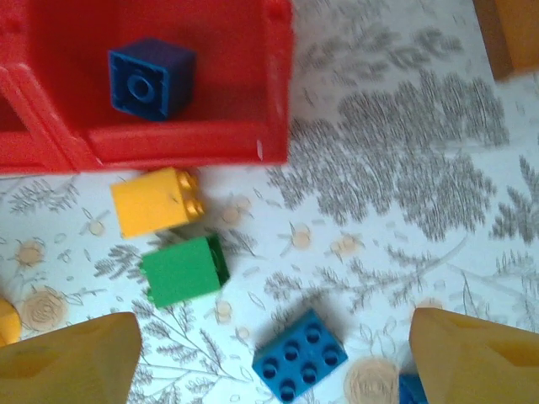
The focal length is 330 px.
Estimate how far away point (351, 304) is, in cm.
20.8
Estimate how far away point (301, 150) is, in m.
0.213
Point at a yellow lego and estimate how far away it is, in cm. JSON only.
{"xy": [155, 200], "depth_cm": 18.3}
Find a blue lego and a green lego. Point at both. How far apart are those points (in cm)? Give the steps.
Blue lego: at (299, 355), depth: about 18.9 cm
Green lego: at (184, 270), depth: about 18.1 cm
Gap in the image plane: about 8.2 cm
Depth gap = 18.9 - 18.1 = 0.8 cm
Distance = sqrt(gap in the image plane^2 + depth gap^2) = sqrt(8.2^2 + 0.8^2) = 8.2 cm
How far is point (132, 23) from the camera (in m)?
0.217
